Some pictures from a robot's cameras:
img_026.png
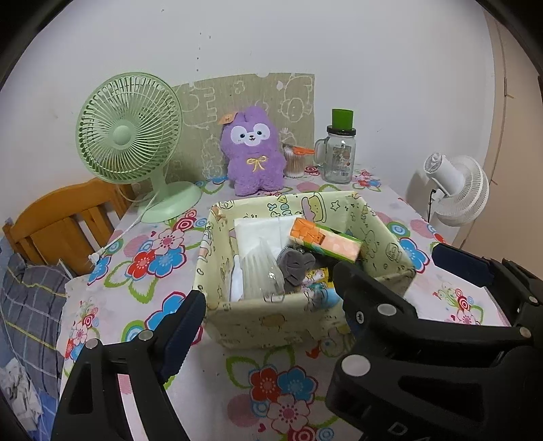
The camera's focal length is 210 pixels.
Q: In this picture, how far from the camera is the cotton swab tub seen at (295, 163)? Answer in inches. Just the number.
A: 20.2
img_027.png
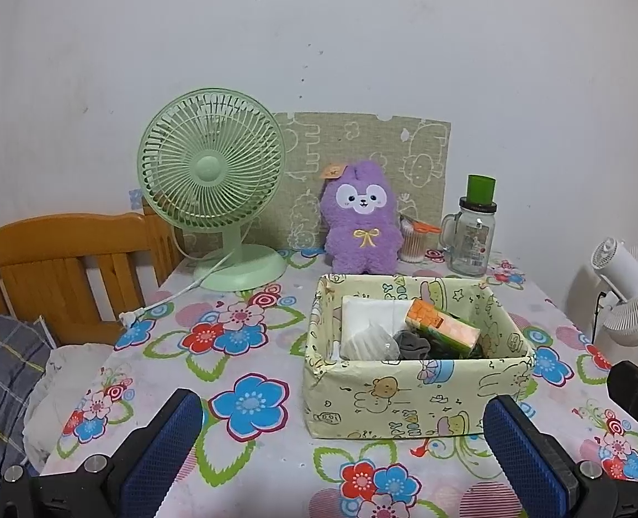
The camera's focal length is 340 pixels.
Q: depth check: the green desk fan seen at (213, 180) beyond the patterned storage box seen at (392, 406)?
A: yes
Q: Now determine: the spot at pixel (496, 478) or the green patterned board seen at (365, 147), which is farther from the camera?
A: green patterned board seen at (365, 147)
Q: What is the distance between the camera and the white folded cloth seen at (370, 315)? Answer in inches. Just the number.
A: 14.3
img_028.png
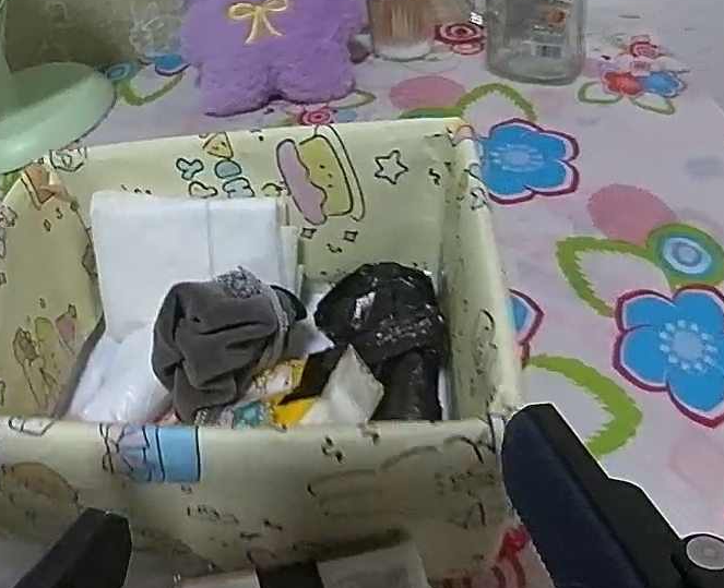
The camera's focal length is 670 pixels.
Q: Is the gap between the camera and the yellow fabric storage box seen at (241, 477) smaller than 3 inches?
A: no
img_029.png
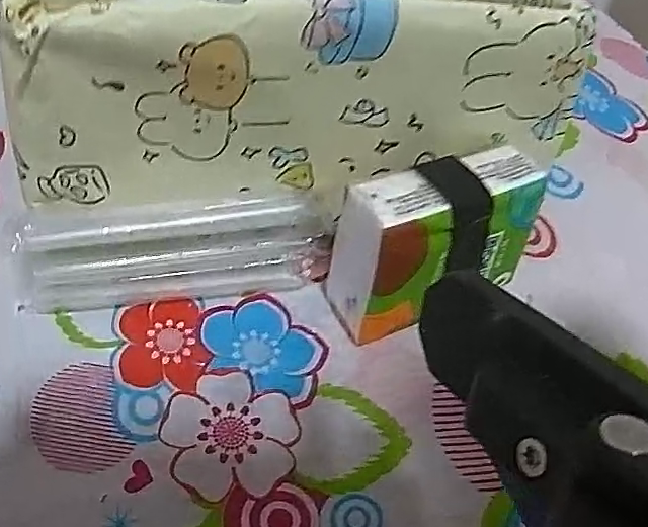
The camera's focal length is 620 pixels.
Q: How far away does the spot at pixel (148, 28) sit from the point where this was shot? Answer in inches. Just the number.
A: 6.0
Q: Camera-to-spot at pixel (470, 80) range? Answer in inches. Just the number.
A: 7.6
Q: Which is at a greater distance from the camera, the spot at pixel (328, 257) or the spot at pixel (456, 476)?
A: spot at pixel (328, 257)
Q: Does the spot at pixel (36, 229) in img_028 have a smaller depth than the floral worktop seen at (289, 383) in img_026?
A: no
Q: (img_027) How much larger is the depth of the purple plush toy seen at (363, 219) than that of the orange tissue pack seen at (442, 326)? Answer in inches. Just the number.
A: 11.4
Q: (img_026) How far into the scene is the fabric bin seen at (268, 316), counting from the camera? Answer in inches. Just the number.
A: 5.8
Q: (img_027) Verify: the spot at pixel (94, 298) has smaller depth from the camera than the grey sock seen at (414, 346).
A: no
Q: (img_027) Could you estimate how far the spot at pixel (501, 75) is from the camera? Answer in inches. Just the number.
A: 22.9
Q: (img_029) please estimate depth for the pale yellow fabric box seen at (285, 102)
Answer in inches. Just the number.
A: 7.2
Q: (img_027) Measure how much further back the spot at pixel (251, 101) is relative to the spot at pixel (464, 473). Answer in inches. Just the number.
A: 7.6
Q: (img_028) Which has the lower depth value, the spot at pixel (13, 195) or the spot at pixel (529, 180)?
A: spot at pixel (13, 195)
